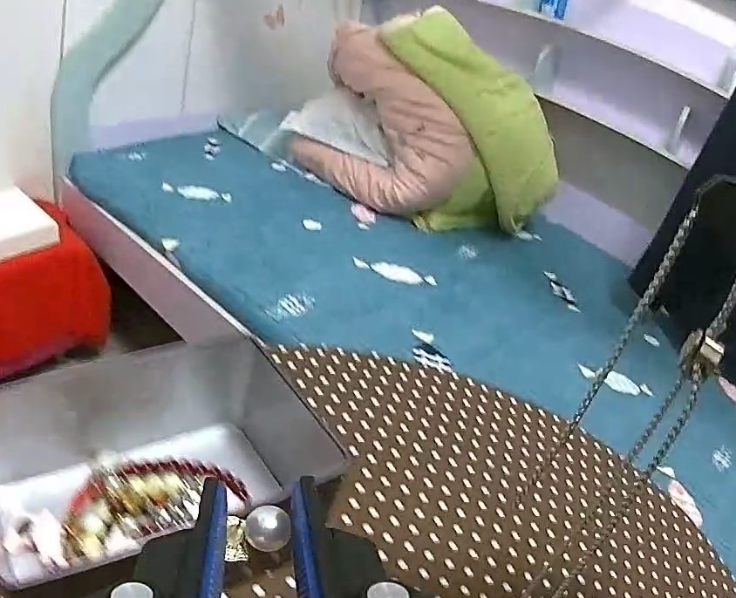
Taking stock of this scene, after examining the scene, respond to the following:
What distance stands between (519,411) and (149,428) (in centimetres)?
25.3

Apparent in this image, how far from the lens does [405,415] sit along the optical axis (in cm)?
33.9

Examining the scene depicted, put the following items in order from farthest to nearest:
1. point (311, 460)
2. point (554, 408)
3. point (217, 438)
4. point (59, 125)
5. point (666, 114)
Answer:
point (666, 114) > point (59, 125) > point (554, 408) > point (217, 438) > point (311, 460)

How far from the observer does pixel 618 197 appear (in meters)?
1.511

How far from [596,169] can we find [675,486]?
1.062 m

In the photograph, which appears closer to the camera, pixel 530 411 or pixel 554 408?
pixel 530 411

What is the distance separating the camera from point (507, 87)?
1309mm

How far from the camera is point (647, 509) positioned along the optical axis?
0.316 meters

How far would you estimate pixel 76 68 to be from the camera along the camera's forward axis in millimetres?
1138

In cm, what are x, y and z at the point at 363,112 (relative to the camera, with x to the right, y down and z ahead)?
(0.2, -49.5, 137.3)

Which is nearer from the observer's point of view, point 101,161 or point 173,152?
point 101,161

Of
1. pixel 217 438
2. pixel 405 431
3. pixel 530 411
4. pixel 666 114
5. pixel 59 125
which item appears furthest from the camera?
pixel 666 114

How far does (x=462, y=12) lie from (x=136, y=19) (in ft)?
3.367

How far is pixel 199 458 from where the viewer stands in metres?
0.264

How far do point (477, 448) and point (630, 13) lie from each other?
156.6 centimetres

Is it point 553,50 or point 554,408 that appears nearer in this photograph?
point 554,408

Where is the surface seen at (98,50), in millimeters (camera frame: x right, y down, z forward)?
(-660, -674, 1163)

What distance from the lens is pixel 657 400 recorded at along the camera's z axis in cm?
96.2

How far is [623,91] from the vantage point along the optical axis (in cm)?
137.5

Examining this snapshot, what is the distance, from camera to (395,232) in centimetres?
127.1

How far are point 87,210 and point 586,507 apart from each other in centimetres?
124.4

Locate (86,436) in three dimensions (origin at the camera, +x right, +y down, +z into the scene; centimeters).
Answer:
(-13.4, 6.5, 22.5)
